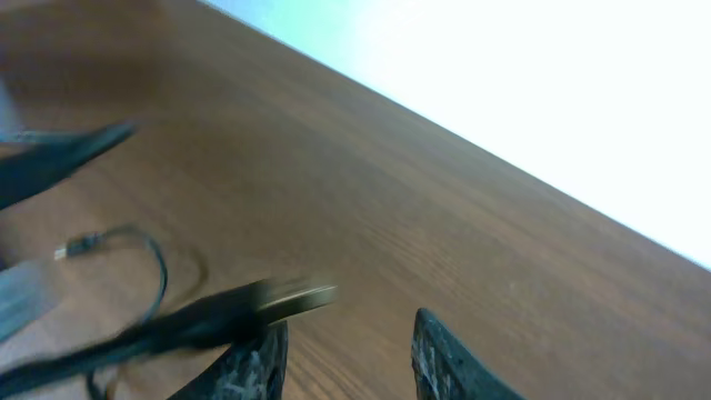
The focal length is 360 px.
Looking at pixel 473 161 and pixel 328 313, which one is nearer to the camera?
pixel 328 313

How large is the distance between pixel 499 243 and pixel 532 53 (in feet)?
0.770

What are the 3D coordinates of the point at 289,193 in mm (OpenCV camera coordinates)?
(-78, -6, 444)

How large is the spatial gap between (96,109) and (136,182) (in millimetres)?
162

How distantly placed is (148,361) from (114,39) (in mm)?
571

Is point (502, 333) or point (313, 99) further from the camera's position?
point (313, 99)

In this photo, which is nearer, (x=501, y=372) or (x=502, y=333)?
(x=501, y=372)

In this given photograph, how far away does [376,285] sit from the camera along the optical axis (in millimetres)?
379

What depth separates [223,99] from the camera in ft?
1.794

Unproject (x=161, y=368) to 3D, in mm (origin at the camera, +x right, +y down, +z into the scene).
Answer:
(-161, 144, 302)

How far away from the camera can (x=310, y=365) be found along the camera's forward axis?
1.047 ft

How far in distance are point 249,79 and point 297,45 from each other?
0.131 meters

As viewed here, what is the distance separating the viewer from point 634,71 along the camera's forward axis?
0.385 m

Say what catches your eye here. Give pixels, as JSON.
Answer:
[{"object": "cable", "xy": [163, 278]}]

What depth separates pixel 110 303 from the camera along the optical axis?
0.330 m

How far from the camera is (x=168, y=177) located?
0.436m

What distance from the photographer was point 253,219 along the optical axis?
41.2 cm

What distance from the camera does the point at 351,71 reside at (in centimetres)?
61.9
